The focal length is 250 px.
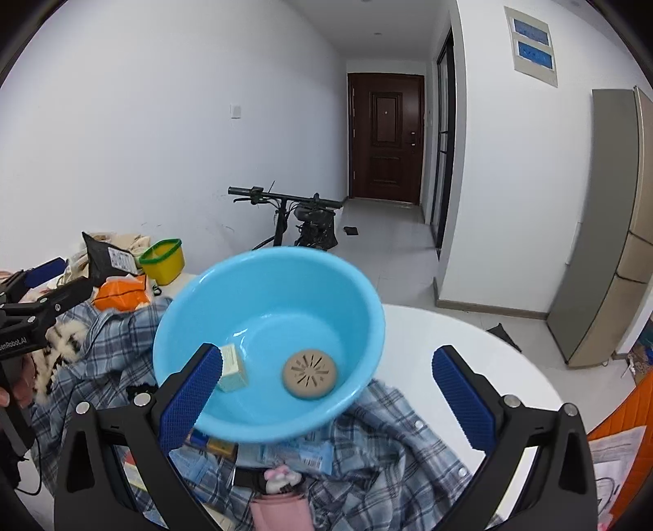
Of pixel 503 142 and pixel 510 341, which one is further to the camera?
pixel 510 341

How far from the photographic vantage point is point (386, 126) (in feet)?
11.067

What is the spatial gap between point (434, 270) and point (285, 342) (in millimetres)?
2004

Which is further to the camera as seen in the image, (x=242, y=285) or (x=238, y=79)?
(x=238, y=79)

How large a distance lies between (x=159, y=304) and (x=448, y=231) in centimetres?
163.9

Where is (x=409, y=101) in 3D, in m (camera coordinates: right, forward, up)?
(1.303, 3.040, 2.658)

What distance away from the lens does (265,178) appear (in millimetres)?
1625

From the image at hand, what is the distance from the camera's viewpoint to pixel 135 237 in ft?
2.138

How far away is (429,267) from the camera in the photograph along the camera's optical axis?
7.072 feet

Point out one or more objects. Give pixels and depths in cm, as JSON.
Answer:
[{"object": "plaid shirt", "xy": [392, 432], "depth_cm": 24.9}, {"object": "small box", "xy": [232, 367], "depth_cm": 31.7}, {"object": "orange bag", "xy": [120, 292], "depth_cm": 43.3}, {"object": "round tan disc", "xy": [310, 373], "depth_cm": 34.3}, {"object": "yellow tub", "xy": [163, 258], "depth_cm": 57.2}]

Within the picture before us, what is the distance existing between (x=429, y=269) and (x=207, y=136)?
1978 mm

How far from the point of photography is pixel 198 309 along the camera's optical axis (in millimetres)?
359

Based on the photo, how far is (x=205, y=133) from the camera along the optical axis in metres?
0.984

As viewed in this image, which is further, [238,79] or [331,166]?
[331,166]

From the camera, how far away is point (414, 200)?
3878 millimetres

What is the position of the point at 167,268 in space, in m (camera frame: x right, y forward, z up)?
(-0.434, 0.593, 0.015)

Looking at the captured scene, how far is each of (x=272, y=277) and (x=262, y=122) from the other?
1.464 m

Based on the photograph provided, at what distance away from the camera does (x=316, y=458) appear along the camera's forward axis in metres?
0.218
